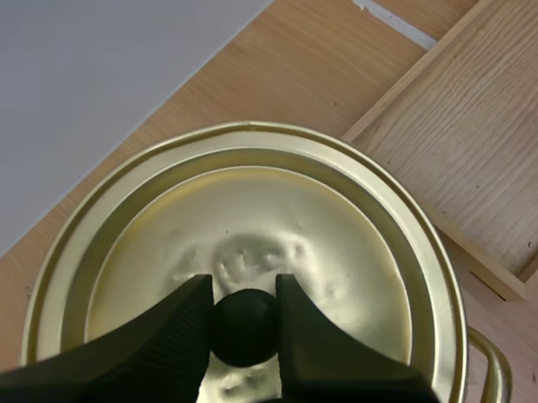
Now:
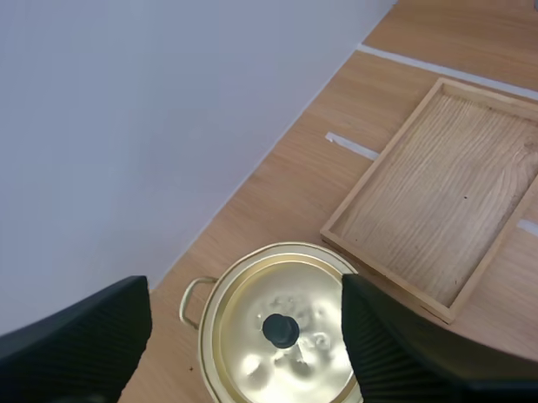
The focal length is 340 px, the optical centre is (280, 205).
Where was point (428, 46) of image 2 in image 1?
out of view
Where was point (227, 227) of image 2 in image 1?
[186, 117]
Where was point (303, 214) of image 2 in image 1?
[308, 113]
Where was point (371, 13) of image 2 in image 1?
out of view
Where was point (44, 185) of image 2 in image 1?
out of view
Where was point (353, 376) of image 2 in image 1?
hidden
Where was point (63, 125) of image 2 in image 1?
out of view
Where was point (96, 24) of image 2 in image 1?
out of view
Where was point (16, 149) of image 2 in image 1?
out of view
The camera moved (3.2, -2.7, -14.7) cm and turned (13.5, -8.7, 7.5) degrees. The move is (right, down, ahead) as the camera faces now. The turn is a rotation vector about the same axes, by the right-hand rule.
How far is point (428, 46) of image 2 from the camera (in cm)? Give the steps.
In image 1: out of view, so can't triangulate
Depth ≈ 49.4 cm
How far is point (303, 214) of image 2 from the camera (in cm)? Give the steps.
In image 1: (308, 113)
Lens distortion: small
Corrected for the turn = (308, 113) rotated by (-13.5, 8.7, -7.5) degrees = (352, 188)
Shift in x = 352 - 303 = 49 px
Pixels from centre = 352 - 280 = 72 px
Depth = (focal length * move right - pixels from centre * move ahead) / shift = (340 * 3.2 - 72 * (-14.7)) / 49 = (1088 - (-1058.4)) / 49 = 2146.4 / 49 = 43.8 cm
